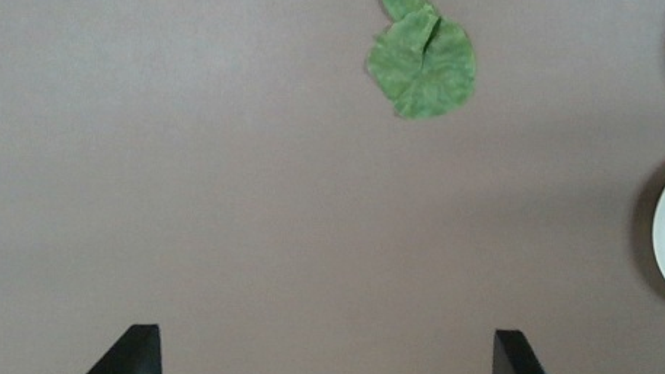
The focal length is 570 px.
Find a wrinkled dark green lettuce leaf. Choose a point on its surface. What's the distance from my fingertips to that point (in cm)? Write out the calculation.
Where the fingertips would meet: pixel (328, 357), depth ≈ 16.4 cm
Wrinkled dark green lettuce leaf: pixel (422, 58), depth ≈ 58.6 cm
Forward = object depth - fingertip depth = 58.6 - 16.4 = 42.2 cm
Right of the fingertips ≈ 7.1 cm
Down from the fingertips ≈ -15.1 cm
Distance = sqrt(forward^2 + right^2 + down^2) = sqrt(42.2^2 + 7.1^2 + (-15.1)^2) = 45.4 cm
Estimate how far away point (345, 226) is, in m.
0.618
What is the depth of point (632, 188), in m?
0.606
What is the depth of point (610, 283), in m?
0.620
